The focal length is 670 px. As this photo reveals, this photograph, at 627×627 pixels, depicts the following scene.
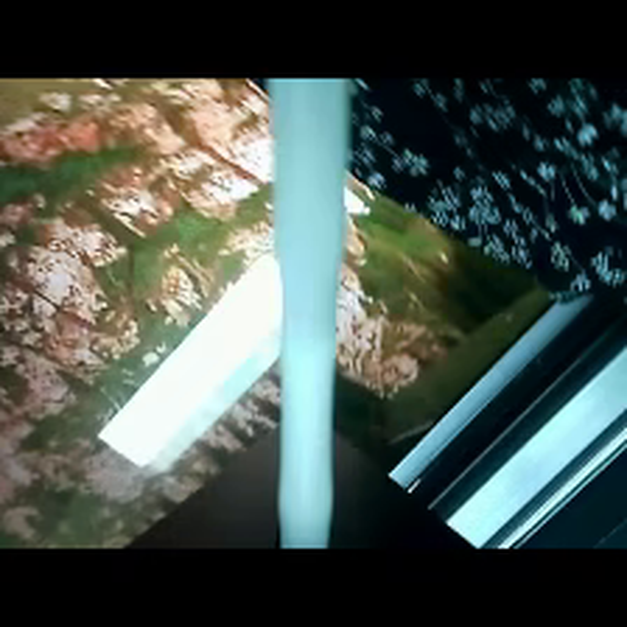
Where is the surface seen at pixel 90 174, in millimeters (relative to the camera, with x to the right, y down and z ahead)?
(-101, -76, 335)

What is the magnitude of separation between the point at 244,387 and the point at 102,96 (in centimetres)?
16.2

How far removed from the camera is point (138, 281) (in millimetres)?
347

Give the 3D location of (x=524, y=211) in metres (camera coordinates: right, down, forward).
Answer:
(0.106, -0.053, 0.308)

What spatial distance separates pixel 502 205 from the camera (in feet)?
1.01

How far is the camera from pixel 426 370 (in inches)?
14.07

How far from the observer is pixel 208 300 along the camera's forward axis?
1.142ft

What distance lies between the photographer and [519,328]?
1.139ft

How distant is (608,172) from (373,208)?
4.20 inches

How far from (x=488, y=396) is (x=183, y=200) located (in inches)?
7.43

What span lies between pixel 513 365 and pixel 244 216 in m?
0.16

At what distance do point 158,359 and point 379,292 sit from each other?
4.79 inches

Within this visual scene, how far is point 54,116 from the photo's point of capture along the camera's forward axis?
1.079 ft

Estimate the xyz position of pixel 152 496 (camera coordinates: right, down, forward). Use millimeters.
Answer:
(-79, 96, 379)

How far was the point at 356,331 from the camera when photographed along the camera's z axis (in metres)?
0.35

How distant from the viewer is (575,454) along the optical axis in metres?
0.35

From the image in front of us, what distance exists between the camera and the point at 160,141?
0.33 metres

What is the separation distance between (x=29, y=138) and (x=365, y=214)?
0.558 feet
